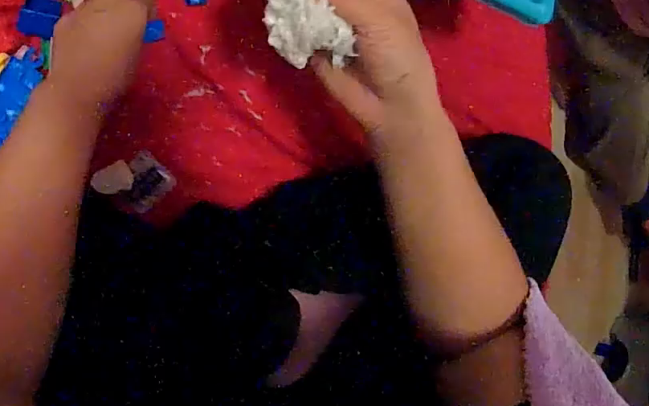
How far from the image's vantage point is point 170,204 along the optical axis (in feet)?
1.406

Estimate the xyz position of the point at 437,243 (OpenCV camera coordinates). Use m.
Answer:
(0.073, 0.027, 0.311)

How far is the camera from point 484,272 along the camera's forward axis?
32.2 centimetres

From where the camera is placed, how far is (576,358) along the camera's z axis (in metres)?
0.271

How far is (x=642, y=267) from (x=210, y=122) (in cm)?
153.0

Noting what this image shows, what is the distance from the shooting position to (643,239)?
1.358m

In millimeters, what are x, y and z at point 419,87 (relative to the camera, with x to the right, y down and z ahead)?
(56, -65, 277)

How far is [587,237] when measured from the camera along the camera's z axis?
1.404m

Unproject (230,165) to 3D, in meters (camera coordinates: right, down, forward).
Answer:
(-0.082, -0.033, 0.427)

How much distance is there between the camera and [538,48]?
0.490m

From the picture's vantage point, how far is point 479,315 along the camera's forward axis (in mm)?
324

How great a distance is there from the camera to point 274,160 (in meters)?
0.435

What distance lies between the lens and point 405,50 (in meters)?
0.267
